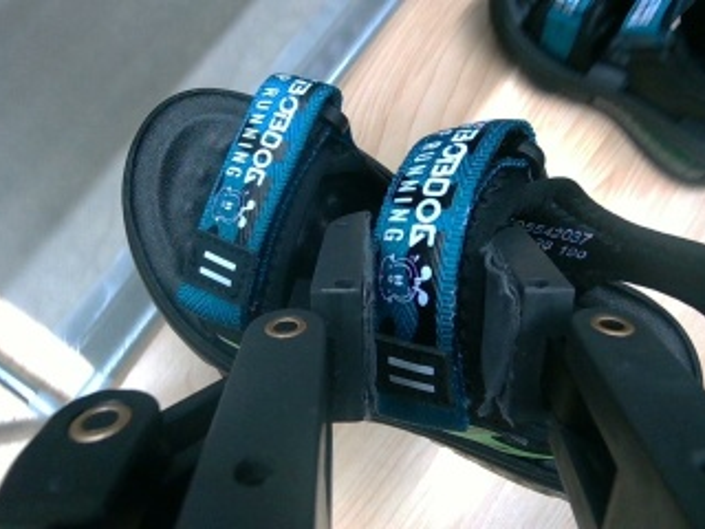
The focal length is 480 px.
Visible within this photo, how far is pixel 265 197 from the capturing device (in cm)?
12.0

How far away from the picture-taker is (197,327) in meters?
0.162

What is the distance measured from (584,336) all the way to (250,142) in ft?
0.309

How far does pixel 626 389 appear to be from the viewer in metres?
0.059

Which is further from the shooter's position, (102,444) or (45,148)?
(45,148)

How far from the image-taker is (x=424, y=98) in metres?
0.303

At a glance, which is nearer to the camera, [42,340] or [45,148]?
[42,340]

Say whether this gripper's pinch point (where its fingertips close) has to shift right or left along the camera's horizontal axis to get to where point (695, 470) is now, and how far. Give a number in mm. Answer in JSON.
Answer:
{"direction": "right", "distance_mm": 23}

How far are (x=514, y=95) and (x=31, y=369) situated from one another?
0.326m

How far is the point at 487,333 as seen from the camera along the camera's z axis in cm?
9.1

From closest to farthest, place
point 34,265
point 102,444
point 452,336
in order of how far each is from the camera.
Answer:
1. point 102,444
2. point 452,336
3. point 34,265

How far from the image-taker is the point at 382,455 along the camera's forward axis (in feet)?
0.847

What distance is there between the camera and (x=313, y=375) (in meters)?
0.067

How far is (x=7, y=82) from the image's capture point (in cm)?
30.8

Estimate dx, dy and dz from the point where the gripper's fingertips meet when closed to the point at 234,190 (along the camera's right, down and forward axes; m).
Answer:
(-0.043, -0.014, 0.018)

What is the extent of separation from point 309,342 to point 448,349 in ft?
0.102

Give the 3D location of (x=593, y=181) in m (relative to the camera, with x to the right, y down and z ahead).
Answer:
(0.152, -0.052, 0.289)

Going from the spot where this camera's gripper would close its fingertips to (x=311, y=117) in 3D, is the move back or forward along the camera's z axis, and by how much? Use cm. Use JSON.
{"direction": "forward", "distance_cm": 1.8}

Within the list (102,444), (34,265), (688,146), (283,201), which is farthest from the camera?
(34,265)

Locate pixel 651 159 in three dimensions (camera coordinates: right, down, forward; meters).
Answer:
(0.191, -0.067, 0.291)

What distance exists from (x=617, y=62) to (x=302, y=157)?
248 millimetres

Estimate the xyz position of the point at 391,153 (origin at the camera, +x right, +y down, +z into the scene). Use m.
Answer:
(0.024, -0.069, 0.295)

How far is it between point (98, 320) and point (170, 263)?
0.447 feet

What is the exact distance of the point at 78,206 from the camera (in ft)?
0.953

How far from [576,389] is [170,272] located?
13.7 cm

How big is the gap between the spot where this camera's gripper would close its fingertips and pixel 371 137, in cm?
20.4

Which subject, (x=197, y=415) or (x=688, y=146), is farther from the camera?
(x=688, y=146)
